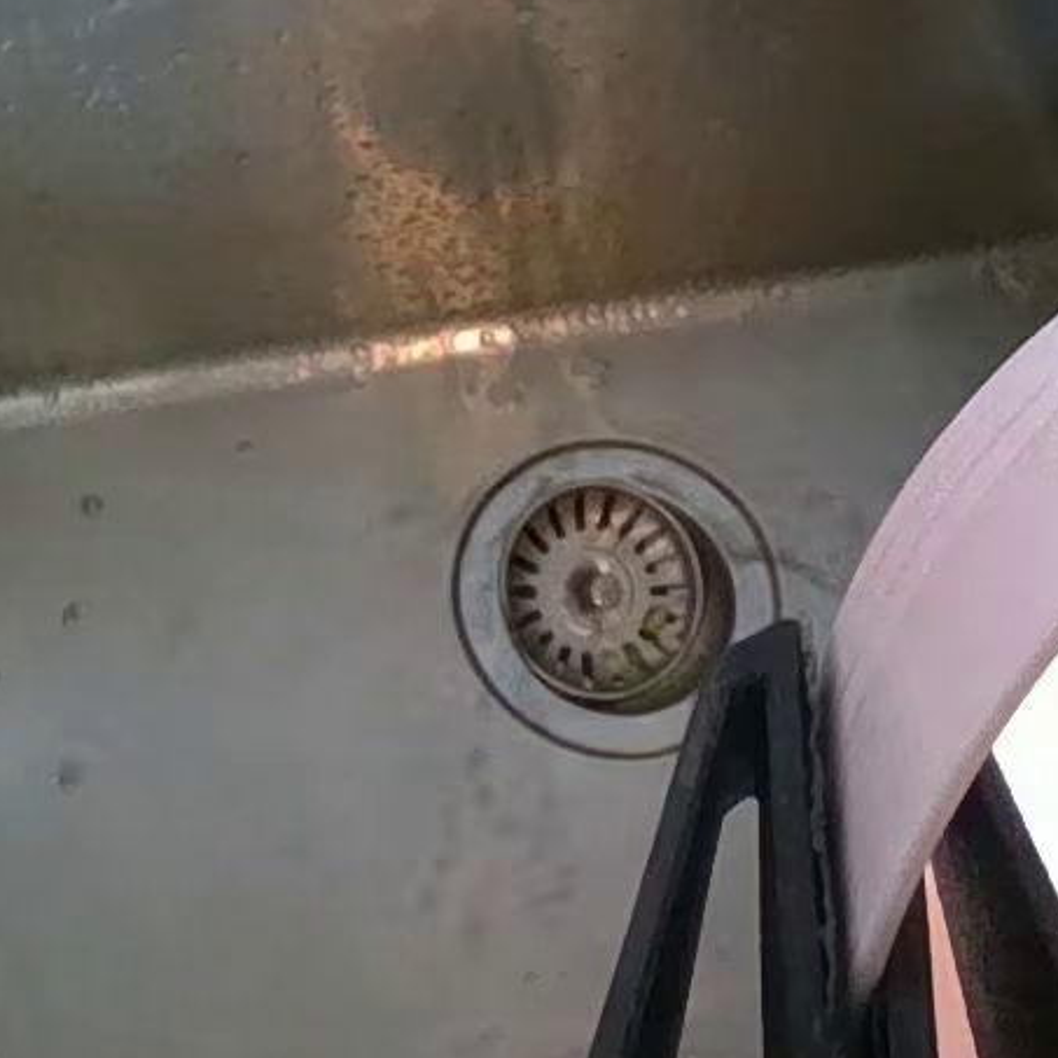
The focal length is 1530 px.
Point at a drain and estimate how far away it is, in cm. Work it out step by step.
Pixel: (615, 573)
Edges: (511, 709), (696, 467)
Size in the image = √((696 - 511)² + (709 - 467)²) = 305 px
Real size ≈ 11.5 cm
Depth = focal length × real size / size in the image = 1530 × 11.5 / 305 = 57.7 cm
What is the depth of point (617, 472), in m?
0.555
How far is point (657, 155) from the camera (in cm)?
48.7
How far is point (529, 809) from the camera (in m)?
0.521
